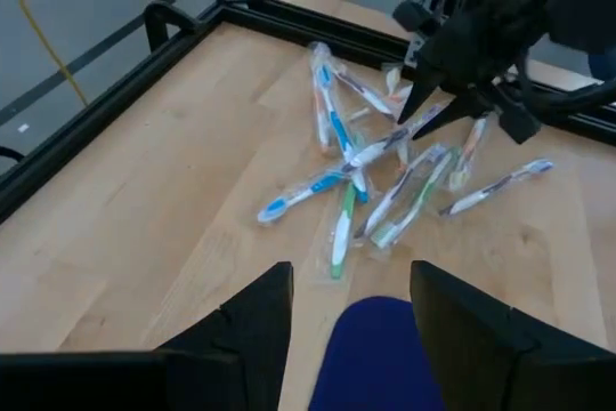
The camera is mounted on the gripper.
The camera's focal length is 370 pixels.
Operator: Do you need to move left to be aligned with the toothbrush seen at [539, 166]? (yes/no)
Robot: no
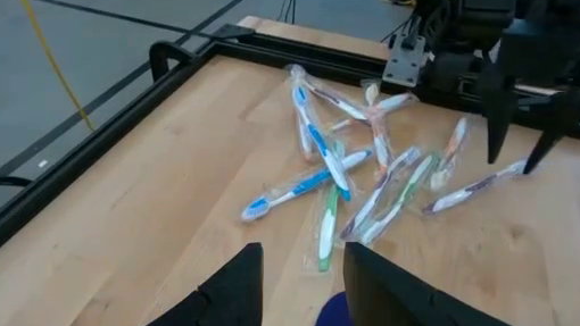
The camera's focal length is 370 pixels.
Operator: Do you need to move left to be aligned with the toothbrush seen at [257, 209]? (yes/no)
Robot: yes
